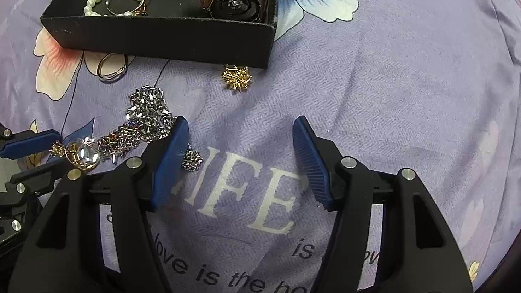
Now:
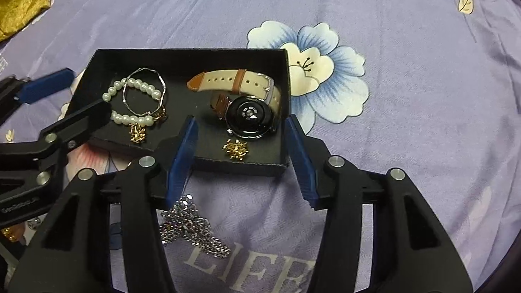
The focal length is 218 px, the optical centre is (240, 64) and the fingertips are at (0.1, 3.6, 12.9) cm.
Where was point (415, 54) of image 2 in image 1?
out of view
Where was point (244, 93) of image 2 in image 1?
out of view
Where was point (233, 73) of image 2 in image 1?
out of view
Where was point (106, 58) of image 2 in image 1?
out of view
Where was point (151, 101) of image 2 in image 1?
[134, 3]
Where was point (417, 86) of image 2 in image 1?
[407, 9]
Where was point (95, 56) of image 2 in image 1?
out of view
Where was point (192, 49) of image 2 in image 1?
out of view
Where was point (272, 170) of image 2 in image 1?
[258, 47]
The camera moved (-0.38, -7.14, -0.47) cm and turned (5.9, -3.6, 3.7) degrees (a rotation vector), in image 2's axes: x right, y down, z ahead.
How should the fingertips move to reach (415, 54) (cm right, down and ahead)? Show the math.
Match in image 1: out of view, so can't triangulate
Depth ≈ 18.5 cm
Right of the camera ≈ 19.7 cm
Down from the camera ≈ -1.0 cm
Offset = (right, down, depth) - fingertips = (19.7, -1.0, 18.5) - (0.1, 3.6, 12.9) = (19.6, -4.6, 5.6) cm
Would closing now pinch that exact spot? no
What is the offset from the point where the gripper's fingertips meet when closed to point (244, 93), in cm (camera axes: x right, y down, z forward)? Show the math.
Match in image 1: out of view, so can't triangulate
Depth ≈ 13.8 cm
Right of the camera = (x - centre x) * depth / focal length = (244 - 240) * 13.8 / 218 = 0.3 cm
Down from the camera = (y - centre y) * depth / focal length = (93 - 64) * 13.8 / 218 = 1.8 cm
Offset = (right, down, depth) - fingertips = (0.3, 1.8, 13.8) - (0.1, 3.6, 12.9) = (0.2, -1.8, 0.9) cm
Would closing now pinch that exact spot? maybe
